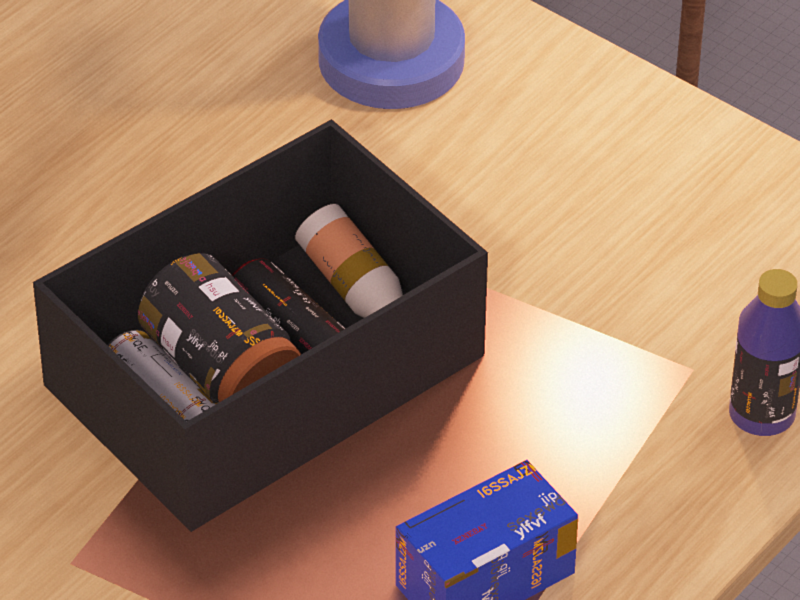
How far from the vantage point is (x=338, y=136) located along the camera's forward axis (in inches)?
107.93

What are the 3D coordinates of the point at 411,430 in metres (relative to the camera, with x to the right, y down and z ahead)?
(0.009, 0.105, 2.670)

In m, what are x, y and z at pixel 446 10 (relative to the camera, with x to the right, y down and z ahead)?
(0.042, -0.259, 2.974)

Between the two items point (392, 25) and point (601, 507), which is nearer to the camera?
point (601, 507)

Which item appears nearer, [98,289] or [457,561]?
[457,561]

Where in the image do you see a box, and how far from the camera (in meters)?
[489, 541], 2.497 meters

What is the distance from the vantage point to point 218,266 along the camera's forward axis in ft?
8.64

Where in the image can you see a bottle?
(348, 260)

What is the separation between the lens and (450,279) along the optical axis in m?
2.63

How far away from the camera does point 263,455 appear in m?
2.60

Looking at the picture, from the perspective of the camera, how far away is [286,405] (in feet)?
8.46

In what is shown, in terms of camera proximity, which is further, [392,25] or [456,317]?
[392,25]

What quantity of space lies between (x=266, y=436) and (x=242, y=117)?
433 millimetres

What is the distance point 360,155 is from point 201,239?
0.15 m

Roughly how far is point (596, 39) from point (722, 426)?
475 millimetres

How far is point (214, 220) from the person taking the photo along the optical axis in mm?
2715

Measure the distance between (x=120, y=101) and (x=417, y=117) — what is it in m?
0.26

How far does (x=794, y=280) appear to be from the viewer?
2582 mm

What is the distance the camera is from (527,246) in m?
2.82
